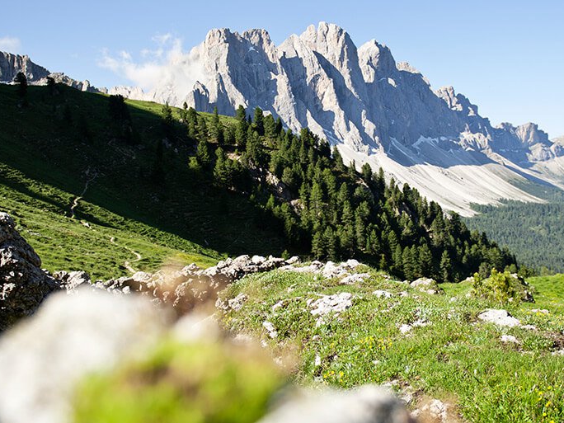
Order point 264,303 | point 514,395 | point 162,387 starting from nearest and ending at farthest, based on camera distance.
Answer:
point 162,387, point 514,395, point 264,303

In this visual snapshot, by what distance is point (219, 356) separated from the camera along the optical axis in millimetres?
2417

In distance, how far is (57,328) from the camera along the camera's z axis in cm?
288

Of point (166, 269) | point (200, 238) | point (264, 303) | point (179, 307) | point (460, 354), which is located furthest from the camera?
point (200, 238)

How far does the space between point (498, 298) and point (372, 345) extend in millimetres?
18444

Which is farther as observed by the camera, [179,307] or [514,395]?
[179,307]

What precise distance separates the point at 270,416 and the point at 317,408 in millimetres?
389

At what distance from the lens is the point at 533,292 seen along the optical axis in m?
42.9

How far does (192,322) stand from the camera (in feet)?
12.3

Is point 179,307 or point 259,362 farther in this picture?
point 179,307

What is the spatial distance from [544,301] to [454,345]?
28971 mm

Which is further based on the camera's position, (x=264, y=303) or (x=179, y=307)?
(x=179, y=307)

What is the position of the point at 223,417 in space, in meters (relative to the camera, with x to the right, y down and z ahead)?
(-0.32, 1.13, 2.21)

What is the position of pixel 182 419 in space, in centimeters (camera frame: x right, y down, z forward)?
(-51, 107, 210)

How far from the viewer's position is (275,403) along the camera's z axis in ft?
7.87

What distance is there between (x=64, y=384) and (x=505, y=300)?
2914cm

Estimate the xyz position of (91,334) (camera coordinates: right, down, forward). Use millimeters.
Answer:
(-1298, 841, 2772)

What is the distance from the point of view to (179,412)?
6.95ft

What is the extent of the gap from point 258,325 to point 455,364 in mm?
8687

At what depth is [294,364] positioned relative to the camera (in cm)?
1330

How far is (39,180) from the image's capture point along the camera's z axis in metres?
69.4

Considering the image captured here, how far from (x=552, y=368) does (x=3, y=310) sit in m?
21.2

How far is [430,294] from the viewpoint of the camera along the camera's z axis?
747 inches
